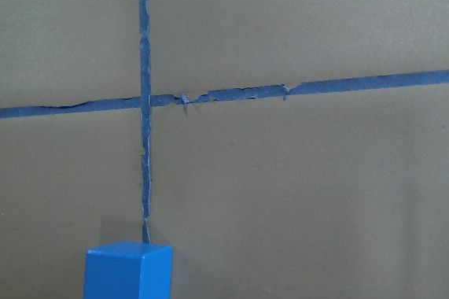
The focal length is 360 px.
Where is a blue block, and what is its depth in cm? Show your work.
Pixel: (128, 274)
Endpoints: (85, 277), (170, 283)
Size in pixels = √((170 - 85)² + (283 - 277)²) = 85 px
Physical size ≈ 6.7 cm
Depth = focal length · physical size / size in pixels = 360 · 6.7 / 85 = 28.4 cm
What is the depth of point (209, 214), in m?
0.31
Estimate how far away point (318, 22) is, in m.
0.30
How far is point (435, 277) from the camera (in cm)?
27.3
